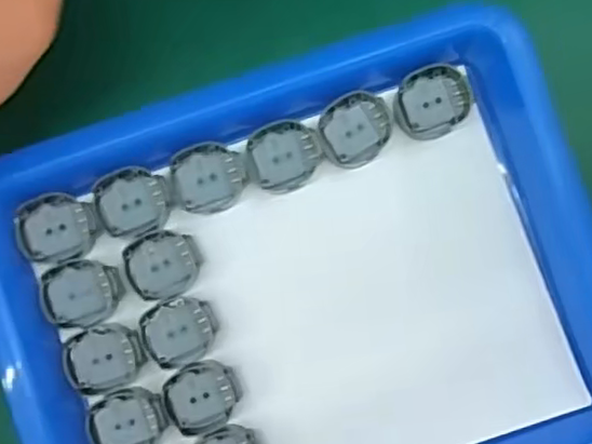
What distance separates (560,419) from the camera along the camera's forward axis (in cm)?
25.2

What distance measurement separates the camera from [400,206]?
0.263 m

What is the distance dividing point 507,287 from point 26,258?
0.599 feet

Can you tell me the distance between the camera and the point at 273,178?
0.256m

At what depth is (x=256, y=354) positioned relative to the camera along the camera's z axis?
0.256 m

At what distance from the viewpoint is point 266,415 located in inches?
9.99

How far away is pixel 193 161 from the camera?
0.834ft

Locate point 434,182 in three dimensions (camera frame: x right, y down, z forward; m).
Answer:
(0.055, -0.015, 0.263)

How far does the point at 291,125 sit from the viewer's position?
25.7cm

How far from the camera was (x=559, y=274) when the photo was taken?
0.848 feet

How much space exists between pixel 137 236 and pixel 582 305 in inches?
6.74

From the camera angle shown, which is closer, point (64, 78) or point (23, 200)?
point (23, 200)

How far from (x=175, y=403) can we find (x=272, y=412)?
37 mm

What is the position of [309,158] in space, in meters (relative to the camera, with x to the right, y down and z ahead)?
(0.005, -0.024, 0.257)

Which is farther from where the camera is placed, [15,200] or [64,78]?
[64,78]

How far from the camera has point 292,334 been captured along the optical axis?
0.257 meters

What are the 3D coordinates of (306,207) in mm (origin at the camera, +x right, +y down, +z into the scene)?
(4, -5, 260)

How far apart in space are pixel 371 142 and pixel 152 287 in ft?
0.327

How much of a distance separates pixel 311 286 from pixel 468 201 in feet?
0.230

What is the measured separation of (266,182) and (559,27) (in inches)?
6.83
